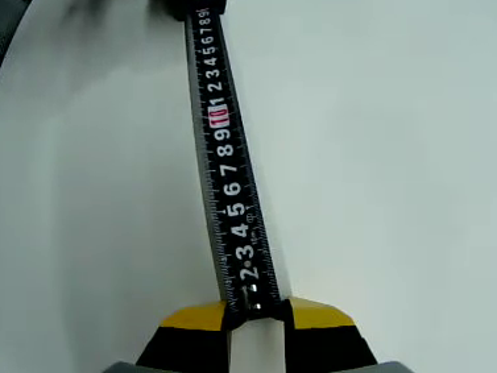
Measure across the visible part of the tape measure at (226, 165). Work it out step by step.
Physical size ≈ 2.5 cm
Opposite edges: (200, 171), (249, 160)
Apparent size = sqrt((249 - 200)^2 + (171 - 160)^2) = 50 px
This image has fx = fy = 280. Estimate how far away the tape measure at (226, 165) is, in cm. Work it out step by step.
Distance = focal length * physical size / apparent size = 280 * 2.5 / 50 = 14.0 cm
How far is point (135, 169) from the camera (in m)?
0.15
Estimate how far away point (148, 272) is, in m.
0.13
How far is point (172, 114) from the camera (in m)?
0.16
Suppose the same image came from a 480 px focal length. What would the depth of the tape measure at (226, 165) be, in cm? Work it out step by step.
Distance = focal length * physical size / apparent size = 480 * 2.5 / 50 = 24.0 cm
